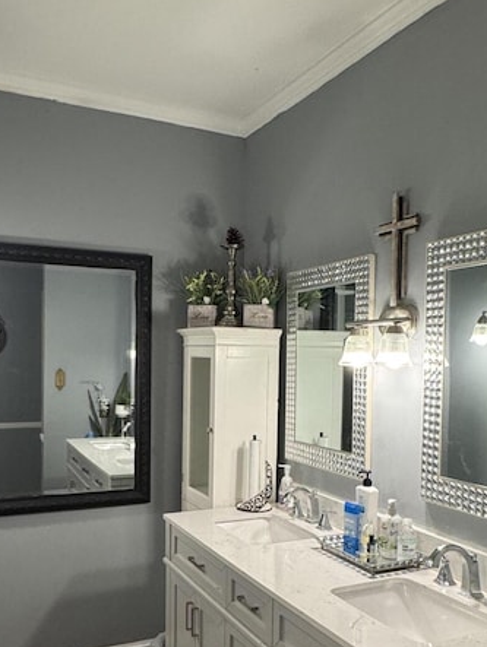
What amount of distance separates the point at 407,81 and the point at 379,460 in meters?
1.31

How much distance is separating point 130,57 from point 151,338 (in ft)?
3.91

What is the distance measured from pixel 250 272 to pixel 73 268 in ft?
2.76

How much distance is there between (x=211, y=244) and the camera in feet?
10.9

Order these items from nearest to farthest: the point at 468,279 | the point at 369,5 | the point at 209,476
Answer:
the point at 468,279
the point at 369,5
the point at 209,476

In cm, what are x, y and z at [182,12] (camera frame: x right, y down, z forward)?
(-21, -105, 240)

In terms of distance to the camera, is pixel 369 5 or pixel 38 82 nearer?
pixel 369 5

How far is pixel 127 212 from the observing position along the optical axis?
10.4 ft

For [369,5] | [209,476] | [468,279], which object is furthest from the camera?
[209,476]

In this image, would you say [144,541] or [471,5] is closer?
[471,5]

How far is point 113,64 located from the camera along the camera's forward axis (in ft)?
9.21

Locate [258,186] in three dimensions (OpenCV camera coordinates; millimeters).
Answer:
(75, -654, 3298)

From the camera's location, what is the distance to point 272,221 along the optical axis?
3143 millimetres

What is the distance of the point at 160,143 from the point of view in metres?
3.25

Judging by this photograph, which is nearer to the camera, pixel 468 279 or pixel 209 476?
pixel 468 279

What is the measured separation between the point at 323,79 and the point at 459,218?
41.2 inches

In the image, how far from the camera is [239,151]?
3.44m

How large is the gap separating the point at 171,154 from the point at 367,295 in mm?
1361

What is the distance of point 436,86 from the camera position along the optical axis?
7.14 ft

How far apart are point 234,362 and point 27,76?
149 centimetres

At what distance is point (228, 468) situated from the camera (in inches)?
112

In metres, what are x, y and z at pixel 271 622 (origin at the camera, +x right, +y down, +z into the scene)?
(0.08, 0.87, 1.80)

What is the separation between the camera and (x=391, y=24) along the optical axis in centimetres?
236
